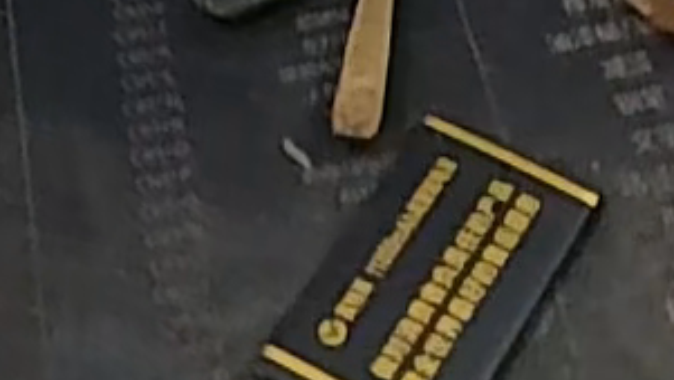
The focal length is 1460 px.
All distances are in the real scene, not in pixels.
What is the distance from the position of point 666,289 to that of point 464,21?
91mm

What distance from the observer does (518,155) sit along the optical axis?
347 millimetres

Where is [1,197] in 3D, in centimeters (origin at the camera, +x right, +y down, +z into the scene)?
(-8.2, 0.2, 36.2)

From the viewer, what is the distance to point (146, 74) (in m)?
0.378

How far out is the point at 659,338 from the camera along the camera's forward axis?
0.330 metres

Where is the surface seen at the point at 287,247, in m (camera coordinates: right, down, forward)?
(-0.012, 0.013, 0.349)

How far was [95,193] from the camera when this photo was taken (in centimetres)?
36.1

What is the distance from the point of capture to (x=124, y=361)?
13.29 inches

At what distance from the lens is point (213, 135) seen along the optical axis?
1.205 ft

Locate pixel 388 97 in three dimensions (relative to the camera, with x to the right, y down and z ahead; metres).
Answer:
(0.013, -0.023, 0.362)

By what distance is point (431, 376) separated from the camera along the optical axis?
12.63 inches

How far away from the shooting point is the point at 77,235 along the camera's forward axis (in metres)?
0.355

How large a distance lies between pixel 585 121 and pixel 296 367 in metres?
0.098

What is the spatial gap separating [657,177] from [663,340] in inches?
1.71

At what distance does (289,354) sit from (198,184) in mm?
56

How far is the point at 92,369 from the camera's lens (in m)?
0.337

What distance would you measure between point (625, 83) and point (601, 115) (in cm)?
1.2
